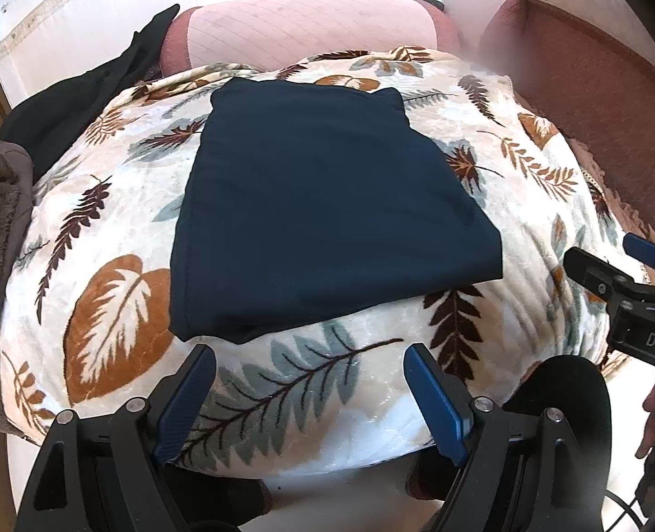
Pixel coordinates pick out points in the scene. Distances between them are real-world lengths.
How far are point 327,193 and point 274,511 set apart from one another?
0.604m

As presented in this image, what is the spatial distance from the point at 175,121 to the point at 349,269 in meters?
0.381

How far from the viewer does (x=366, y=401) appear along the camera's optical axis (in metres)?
0.169

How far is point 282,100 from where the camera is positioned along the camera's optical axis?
274mm

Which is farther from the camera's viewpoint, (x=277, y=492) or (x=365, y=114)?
(x=277, y=492)

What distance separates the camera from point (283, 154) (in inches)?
8.56

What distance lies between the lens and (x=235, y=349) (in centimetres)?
17.7

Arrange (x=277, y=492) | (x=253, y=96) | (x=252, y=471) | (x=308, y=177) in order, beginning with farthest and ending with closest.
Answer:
(x=277, y=492)
(x=253, y=96)
(x=308, y=177)
(x=252, y=471)

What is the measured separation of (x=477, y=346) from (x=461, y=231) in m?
0.093

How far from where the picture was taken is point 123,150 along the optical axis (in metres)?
0.302

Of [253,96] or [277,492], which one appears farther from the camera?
[277,492]

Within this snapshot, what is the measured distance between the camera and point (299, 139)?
8.98 inches

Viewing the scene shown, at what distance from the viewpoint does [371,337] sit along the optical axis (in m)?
0.189

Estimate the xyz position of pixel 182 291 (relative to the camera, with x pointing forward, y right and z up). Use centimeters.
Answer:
(15.2, -8.7, -1.5)

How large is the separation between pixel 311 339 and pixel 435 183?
149mm

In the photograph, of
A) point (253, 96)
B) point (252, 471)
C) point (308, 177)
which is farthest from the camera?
point (253, 96)

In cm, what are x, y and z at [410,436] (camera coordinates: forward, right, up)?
(16.4, 6.1, -11.9)

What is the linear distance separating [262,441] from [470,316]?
0.182 m

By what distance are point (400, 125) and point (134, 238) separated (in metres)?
0.268

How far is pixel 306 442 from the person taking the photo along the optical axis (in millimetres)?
156

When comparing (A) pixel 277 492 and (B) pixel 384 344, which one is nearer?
(B) pixel 384 344

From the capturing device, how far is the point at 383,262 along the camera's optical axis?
168 millimetres

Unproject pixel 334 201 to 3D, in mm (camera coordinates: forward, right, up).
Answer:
(190, 5, 45)
